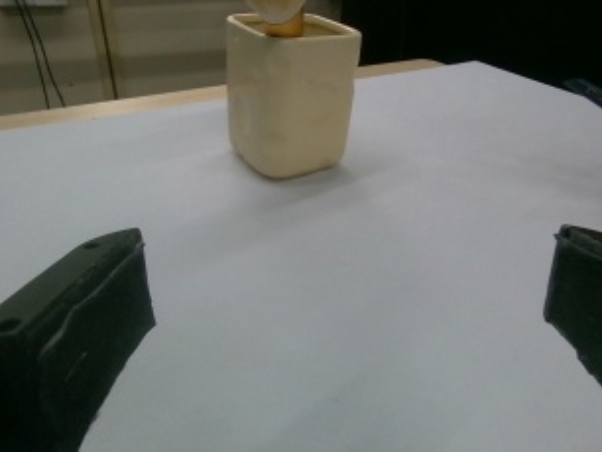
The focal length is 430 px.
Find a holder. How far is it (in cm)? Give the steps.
Position in the image: (292, 93)
Edge pixels: (294, 38), (294, 175)
Apparent size = 175 - 38 = 137 px
True size ≈ 10.2 cm
Depth = focal length · true size / apparent size = 430 · 10.2 / 137 = 32.0 cm
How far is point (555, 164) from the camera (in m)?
0.409
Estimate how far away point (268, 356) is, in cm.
20.3
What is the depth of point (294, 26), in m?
0.273
